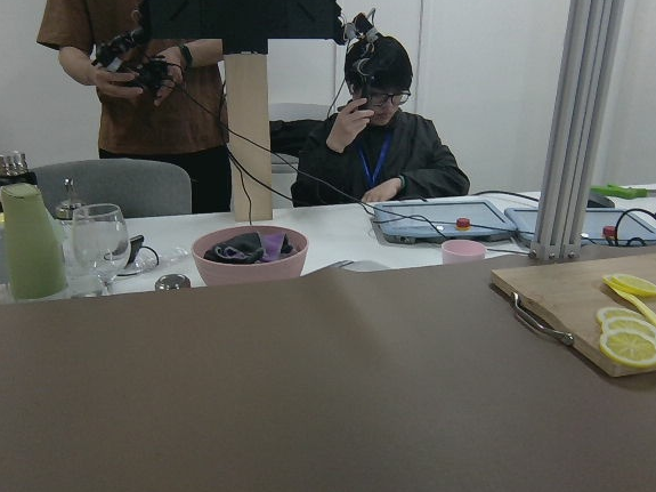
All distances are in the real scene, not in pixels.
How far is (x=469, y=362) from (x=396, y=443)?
15.0 centimetres

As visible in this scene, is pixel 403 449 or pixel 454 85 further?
pixel 454 85

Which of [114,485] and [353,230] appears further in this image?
[353,230]

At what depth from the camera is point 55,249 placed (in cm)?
73.0

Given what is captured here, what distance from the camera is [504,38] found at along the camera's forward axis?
2.78 m

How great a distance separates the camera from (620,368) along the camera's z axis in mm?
516

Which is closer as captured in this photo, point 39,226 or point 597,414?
point 597,414

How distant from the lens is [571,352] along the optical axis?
567mm

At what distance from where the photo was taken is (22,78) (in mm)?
2272

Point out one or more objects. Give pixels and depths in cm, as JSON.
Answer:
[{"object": "pink bowl", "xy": [249, 256], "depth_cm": 85.7}]

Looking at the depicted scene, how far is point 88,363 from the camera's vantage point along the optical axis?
1.798 feet

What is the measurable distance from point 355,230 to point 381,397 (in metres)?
0.80

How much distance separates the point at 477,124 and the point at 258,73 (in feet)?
6.41

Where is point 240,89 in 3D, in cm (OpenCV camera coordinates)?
(-20.2, -36.0, 122.5)

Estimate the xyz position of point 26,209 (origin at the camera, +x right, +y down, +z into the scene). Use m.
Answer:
(-0.393, -0.048, 0.691)

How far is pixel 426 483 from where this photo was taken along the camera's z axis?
1.308 ft

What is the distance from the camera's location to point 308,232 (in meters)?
1.26

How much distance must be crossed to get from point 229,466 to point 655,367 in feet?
1.39
